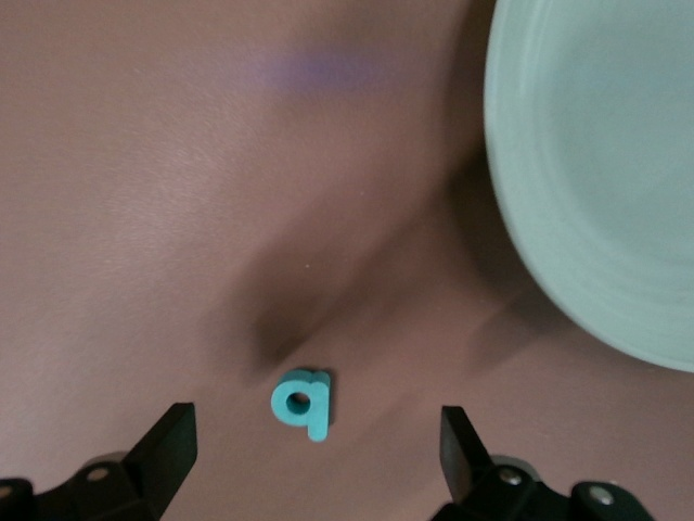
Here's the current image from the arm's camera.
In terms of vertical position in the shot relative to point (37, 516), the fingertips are further up.
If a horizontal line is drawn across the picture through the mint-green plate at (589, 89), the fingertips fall below it.
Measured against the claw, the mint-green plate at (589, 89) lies right.
